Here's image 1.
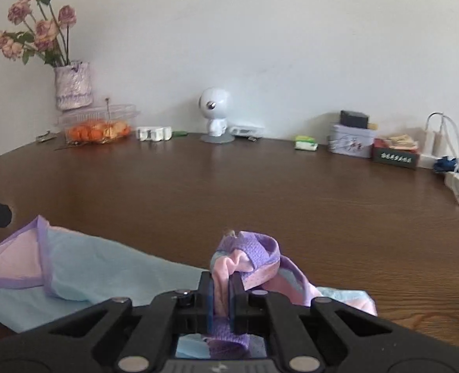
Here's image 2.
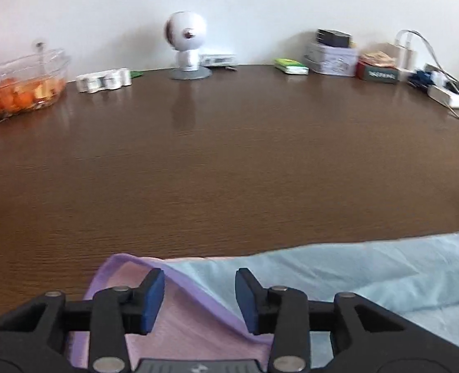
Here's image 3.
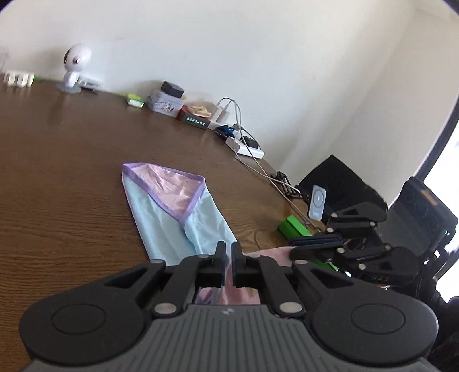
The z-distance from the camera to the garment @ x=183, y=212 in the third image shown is 314 mm.
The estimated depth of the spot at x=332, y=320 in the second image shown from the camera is 87 mm.
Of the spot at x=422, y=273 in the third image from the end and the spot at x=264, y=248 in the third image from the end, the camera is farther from the spot at x=422, y=273 in the third image from the end.
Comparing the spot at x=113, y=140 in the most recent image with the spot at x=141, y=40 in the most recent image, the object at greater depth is the spot at x=141, y=40 in the most recent image.
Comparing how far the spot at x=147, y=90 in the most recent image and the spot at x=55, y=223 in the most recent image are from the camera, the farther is the spot at x=147, y=90 in the most recent image.
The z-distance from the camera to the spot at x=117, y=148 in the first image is 672 mm.
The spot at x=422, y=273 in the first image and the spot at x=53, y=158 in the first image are 758 mm apart.
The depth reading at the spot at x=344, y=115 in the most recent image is 1222 mm.
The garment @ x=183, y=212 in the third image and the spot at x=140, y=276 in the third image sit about 234 mm from each other.
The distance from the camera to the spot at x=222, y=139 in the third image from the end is 699 mm.
